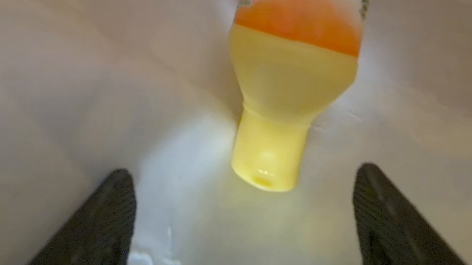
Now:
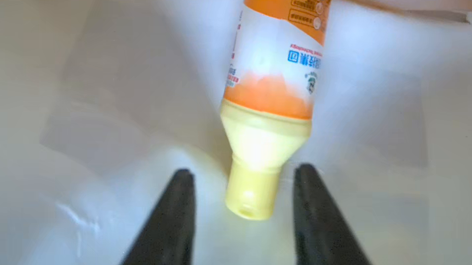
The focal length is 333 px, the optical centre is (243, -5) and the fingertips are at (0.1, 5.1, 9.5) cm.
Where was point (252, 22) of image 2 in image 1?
out of view
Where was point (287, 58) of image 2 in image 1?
out of view
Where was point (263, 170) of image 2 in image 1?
[288, 124]
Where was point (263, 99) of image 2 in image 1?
[296, 22]
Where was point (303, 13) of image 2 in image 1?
out of view
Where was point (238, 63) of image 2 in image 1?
out of view
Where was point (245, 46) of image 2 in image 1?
out of view
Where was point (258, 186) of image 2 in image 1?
[281, 145]
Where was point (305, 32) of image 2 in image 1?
out of view
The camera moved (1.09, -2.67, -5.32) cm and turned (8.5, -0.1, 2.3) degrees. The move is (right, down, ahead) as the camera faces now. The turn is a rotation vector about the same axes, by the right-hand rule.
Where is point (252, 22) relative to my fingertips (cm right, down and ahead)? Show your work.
Match in image 1: out of view, so can't triangulate
Depth by eye ≈ 18.3 cm
Right of the camera = (x − centre x) × depth ÷ focal length = (252 − 243) × 18.3 ÷ 333 = 0.5 cm
Down from the camera = (y − centre y) × depth ÷ focal length = (22 − (-5)) × 18.3 ÷ 333 = 1.5 cm
Offset = (right, down, depth) − fingertips = (0.5, 1.5, 18.3) − (0.1, 5.1, 9.5) = (0.4, -3.6, 8.8) cm
Would the fingertips close on that exact spot? no
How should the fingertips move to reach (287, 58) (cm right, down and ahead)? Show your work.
Match in image 1: out of view, so can't triangulate
Depth by eye ≈ 17.3 cm
Right of the camera ≈ 2.3 cm
Down from the camera ≈ 3.1 cm
Offset = (right, down, depth) − fingertips = (2.3, 3.1, 17.3) − (0.1, 5.1, 9.5) = (2.2, -2.0, 7.8) cm
Would the fingertips close on that exact spot? no
